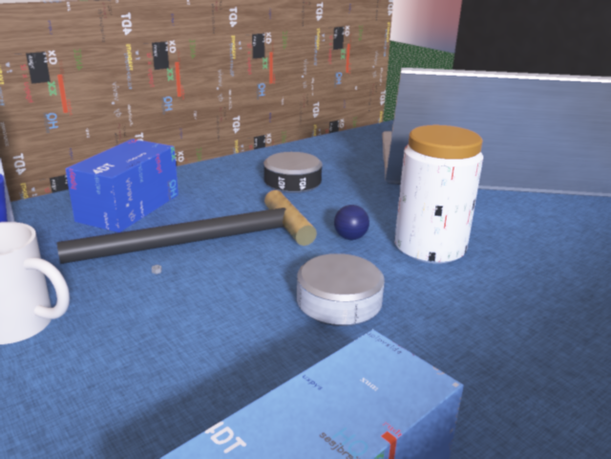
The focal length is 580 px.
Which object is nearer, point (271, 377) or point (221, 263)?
point (271, 377)

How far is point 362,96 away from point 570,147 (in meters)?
0.701

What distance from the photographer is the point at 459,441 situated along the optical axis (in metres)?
0.423

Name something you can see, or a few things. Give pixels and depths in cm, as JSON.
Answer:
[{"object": "box", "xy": [122, 184], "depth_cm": 68.7}, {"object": "jar", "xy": [438, 192], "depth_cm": 60.9}, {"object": "hammer", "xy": [193, 231], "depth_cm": 66.7}, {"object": "ball", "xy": [351, 222], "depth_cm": 67.2}]

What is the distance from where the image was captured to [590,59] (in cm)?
99.9

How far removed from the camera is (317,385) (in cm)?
36.6

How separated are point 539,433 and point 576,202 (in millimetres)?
480

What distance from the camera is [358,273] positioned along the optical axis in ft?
1.844

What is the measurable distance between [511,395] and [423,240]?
0.700 feet

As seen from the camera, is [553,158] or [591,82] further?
[553,158]

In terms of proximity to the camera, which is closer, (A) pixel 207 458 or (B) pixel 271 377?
(A) pixel 207 458

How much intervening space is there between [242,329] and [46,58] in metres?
0.655

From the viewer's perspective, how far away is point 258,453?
317mm

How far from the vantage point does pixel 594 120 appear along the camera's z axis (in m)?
0.721

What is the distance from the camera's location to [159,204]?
0.766 m

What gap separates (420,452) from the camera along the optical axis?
361mm

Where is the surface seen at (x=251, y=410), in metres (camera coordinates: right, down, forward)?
(-0.032, 0.108, 0.345)

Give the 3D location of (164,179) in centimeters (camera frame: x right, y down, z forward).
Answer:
(-18.7, -6.7, 76.5)
